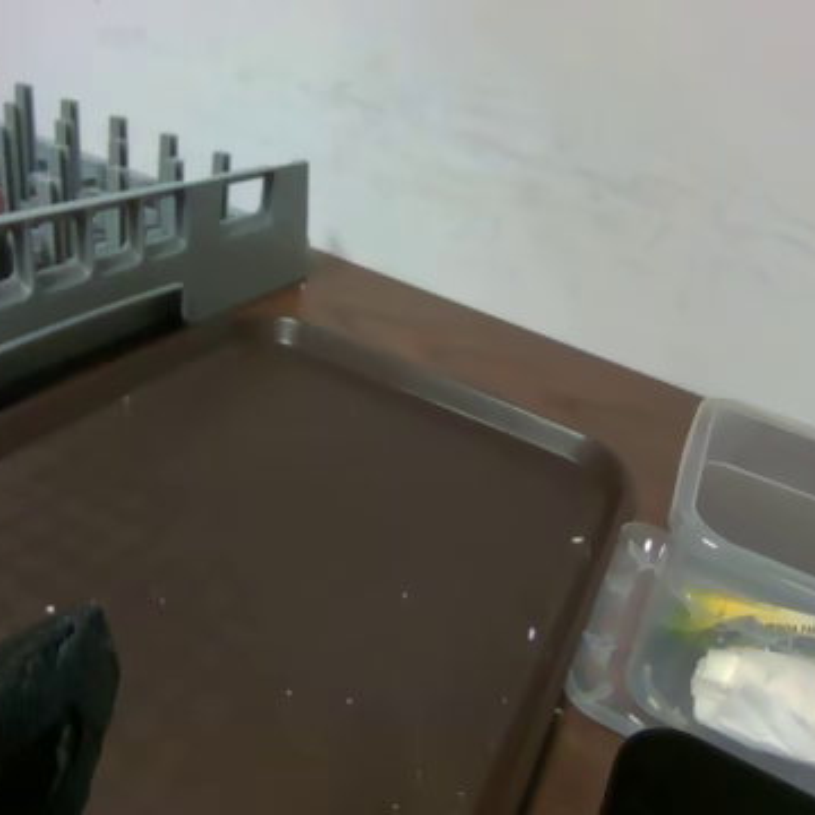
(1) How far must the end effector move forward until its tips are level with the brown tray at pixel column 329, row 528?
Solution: 0.23 m.
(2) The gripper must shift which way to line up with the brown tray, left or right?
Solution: Left.
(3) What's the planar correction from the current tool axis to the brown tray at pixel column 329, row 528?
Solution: 0.07 m left, 0.14 m down.
